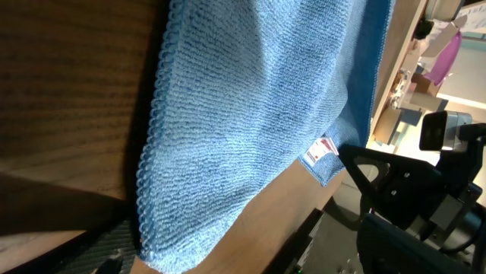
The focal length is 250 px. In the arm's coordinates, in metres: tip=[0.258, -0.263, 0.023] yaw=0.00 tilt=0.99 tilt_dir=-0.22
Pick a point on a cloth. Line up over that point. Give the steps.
Cloth: pixel (266, 83)
Spot straight below the gripper: (199, 198)
Gap right in the picture: about 0.055 m
Gap up in the picture: about 0.031 m
Picture right, in the arm's axes = (cos(yaw), sin(yaw)) = (cos(0.00), sin(0.00)) = (1.000, 0.000)
Picture up, in the arm's axes = (-sin(yaw), cos(yaw)) = (0.000, 1.000)
Move = gap right * picture right + gap up * picture up = 0.055 * (1.000, 0.000) + 0.031 * (0.000, 1.000) = (0.055, 0.031) m
Target = tip + move = (0.258, -0.263) + (0.055, 0.031) = (0.313, -0.232) m
Distance to move = sqrt(0.055^2 + 0.031^2) = 0.063 m
Lined up before the move (within 0.02 m)? 0.063 >= 0.02, so no
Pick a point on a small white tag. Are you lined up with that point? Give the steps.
Small white tag: pixel (323, 147)
Spot straight below the gripper: (199, 198)
Gap right in the picture: about 0.155 m
Gap up in the picture: about -0.070 m (as if seen from straight overhead; perspective puts the point's pixel above the landing spot)
Picture right, in the arm's axes = (cos(yaw), sin(yaw)) = (cos(0.00), sin(0.00)) = (1.000, 0.000)
Picture up, in the arm's axes = (-sin(yaw), cos(yaw)) = (0.000, 1.000)
Move = gap right * picture right + gap up * picture up = 0.155 * (1.000, 0.000) + (-0.070) * (0.000, 1.000) = (0.155, -0.070) m
Target = tip + move = (0.258, -0.263) + (0.155, -0.070) = (0.413, -0.333) m
Distance to move = sqrt(0.155^2 + (-0.070)^2) = 0.170 m
Lined up (within 0.02 m)? 0.170 >= 0.02, so no
